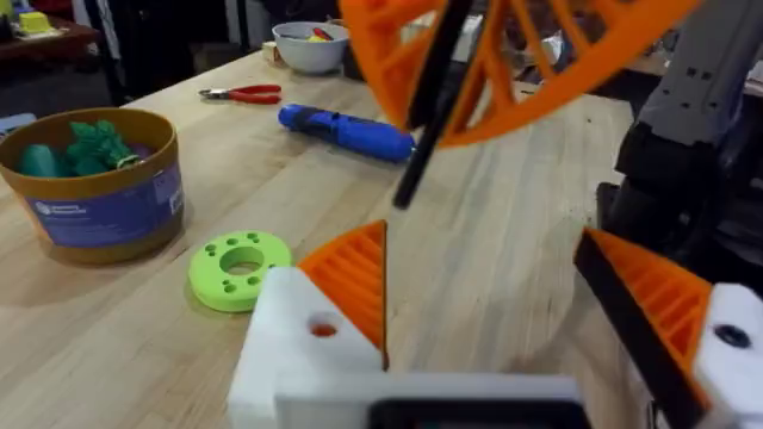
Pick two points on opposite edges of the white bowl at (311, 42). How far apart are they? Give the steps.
Real size: about 12.6 cm
Edges: (277, 48), (345, 48)
Apparent size = 345 - 277 = 68 px
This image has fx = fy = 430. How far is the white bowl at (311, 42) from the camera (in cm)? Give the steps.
Depth = focal length * real size / apparent size = 430 * 12.6 / 68 = 79.7 cm
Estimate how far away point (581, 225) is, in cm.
50.3
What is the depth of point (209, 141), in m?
0.60
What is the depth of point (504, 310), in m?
0.39
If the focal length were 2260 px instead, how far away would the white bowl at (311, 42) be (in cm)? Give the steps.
Depth = focal length * real size / apparent size = 2260 * 12.6 / 68 = 418.8 cm
